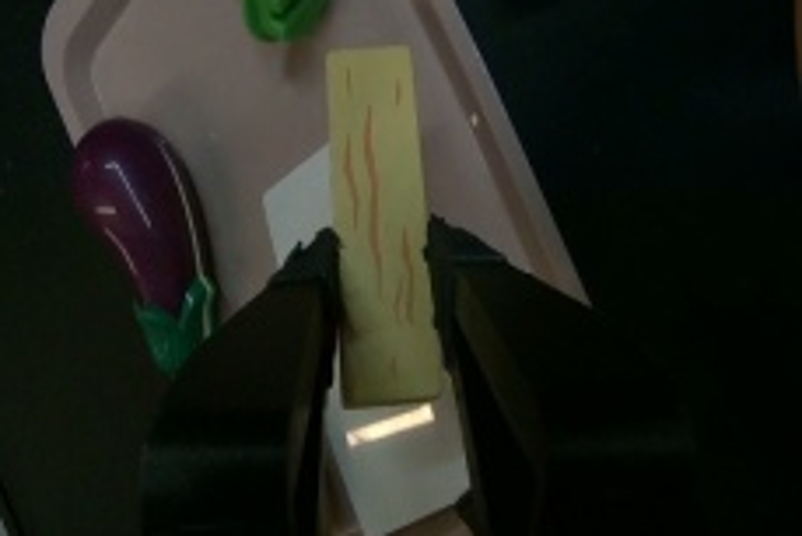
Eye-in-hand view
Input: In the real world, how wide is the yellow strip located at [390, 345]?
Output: Around 2.1 cm
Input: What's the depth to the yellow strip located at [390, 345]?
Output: Around 12.9 cm
